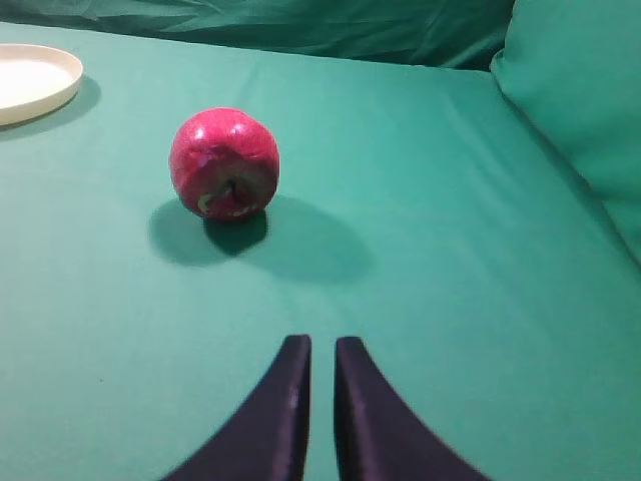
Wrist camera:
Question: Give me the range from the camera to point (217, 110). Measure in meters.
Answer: Roughly 0.347 m

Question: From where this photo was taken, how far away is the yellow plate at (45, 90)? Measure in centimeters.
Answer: Roughly 51.4 cm

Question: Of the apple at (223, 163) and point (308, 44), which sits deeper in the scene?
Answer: Point (308, 44)

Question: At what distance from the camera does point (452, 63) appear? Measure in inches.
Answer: Roughly 26.7 in

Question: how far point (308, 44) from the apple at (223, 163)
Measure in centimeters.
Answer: Roughly 42.4 cm

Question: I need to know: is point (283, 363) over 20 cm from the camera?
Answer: No

